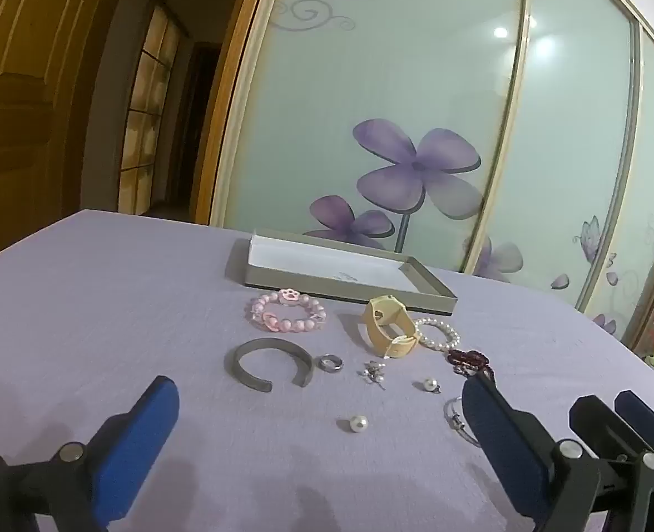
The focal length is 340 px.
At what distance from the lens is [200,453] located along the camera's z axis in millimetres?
172

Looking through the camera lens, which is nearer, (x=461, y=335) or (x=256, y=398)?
(x=256, y=398)

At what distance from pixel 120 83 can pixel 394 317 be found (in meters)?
2.501

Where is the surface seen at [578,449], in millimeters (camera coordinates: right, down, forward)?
(64, 45, 59)

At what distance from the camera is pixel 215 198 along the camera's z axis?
89.7cm

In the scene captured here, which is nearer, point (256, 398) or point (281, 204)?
point (256, 398)

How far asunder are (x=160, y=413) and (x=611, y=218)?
1774 millimetres

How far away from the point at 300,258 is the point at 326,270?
5.0 cm

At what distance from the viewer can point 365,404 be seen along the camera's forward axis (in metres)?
0.255

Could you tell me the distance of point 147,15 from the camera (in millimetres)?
1802

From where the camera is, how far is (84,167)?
5.446 ft

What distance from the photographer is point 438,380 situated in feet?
1.001

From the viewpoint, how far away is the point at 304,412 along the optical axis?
23.1 centimetres

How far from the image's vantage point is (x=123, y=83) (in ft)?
6.151

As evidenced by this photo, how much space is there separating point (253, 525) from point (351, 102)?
0.951m

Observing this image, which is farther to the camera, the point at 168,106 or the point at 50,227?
the point at 168,106

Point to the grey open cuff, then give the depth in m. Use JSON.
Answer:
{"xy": [268, 364], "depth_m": 0.276}

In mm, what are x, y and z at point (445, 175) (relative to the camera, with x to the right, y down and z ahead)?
(366, -282, 987)
